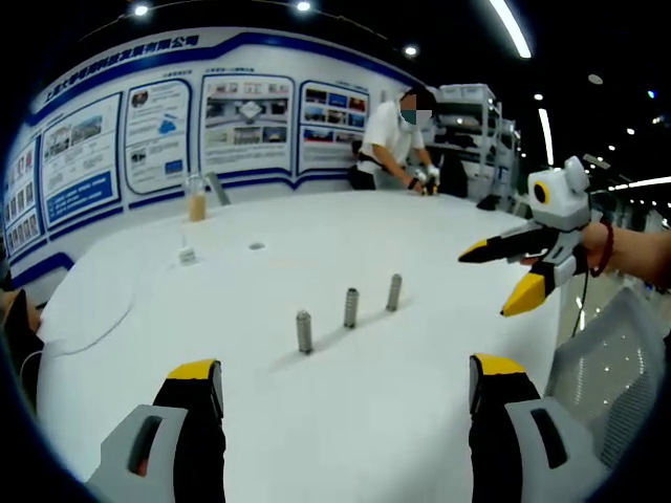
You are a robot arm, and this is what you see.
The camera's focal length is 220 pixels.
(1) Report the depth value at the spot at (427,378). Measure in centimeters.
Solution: about 20.6 cm
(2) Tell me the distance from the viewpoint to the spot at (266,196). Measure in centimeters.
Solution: about 218.9 cm
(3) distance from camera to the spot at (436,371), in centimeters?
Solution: about 21.4 cm
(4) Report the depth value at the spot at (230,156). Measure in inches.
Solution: about 69.7 in
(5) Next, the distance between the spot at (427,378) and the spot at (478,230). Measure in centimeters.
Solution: about 76.4 cm
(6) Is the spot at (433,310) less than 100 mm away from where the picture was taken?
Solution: no
